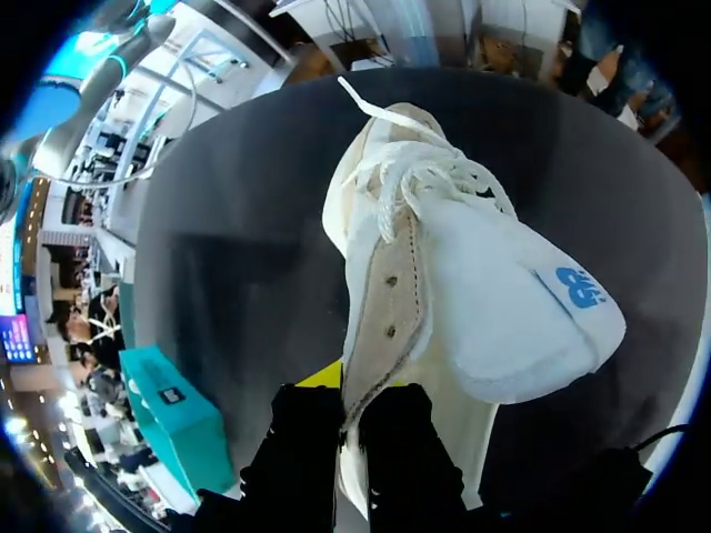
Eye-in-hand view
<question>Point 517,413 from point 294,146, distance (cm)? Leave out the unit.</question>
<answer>46.0</answer>
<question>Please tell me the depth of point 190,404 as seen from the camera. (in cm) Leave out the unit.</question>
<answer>34.3</answer>
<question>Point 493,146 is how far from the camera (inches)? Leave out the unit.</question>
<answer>8.0</answer>
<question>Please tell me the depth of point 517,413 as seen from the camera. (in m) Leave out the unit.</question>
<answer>0.184</answer>
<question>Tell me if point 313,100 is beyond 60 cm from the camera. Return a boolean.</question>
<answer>false</answer>
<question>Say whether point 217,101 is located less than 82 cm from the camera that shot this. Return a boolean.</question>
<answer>false</answer>
